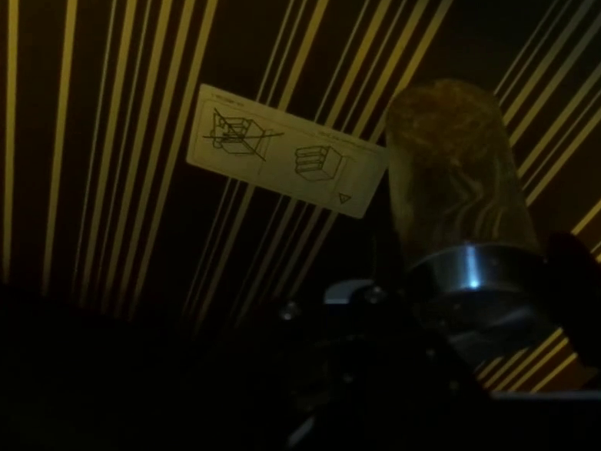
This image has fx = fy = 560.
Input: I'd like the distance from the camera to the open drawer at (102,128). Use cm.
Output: 29.0
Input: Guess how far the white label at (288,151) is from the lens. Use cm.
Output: 29.2
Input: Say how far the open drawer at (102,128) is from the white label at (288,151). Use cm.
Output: 9.6
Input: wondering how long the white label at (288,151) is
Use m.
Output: 0.100
